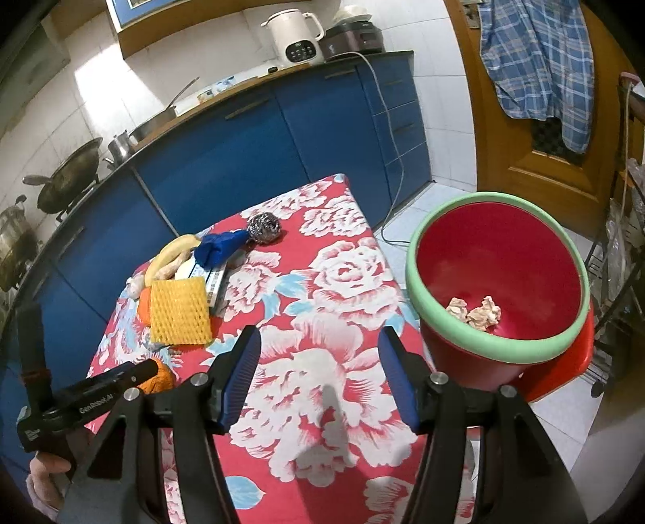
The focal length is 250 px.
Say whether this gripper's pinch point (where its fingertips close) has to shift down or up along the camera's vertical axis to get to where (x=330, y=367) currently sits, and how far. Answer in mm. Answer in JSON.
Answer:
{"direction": "down", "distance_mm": 45}

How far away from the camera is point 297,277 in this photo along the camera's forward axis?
281 millimetres

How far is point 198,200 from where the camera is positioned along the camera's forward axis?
62.9 centimetres

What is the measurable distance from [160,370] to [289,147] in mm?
721

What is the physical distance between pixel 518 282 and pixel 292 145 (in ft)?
2.388

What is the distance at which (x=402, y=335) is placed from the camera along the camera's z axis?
0.187 metres

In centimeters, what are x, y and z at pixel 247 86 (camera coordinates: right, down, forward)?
(-20.7, -51.1, 54.3)

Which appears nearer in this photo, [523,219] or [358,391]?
[358,391]

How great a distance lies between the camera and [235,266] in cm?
34.3

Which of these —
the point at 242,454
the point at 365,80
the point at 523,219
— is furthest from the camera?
the point at 365,80

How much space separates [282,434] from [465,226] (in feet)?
1.143

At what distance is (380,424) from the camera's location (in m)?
0.144

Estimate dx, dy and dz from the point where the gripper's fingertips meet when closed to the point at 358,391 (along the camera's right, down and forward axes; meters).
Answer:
(0.027, 0.057, 0.038)

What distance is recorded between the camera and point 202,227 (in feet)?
2.200

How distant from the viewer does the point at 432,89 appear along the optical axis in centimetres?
88.4

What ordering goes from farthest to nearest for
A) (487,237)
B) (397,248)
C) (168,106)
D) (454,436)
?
(397,248) > (168,106) > (487,237) > (454,436)

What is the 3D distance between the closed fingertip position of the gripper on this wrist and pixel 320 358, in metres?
0.081

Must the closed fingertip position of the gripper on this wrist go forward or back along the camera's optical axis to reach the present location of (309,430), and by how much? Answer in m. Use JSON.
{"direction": "forward", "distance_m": 0.026}

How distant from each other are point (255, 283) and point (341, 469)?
9.04 inches

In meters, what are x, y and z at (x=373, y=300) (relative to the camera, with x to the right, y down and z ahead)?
(0.049, 0.030, 0.223)

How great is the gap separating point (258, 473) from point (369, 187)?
1.041 m

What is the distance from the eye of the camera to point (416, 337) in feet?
0.598

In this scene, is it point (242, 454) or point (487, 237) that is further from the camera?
point (487, 237)

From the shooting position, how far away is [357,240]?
0.294m

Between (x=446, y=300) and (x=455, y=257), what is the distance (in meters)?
0.105

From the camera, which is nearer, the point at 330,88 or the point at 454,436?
the point at 454,436

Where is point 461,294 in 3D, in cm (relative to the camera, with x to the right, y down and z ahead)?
(26.9, 5.4, 41.8)
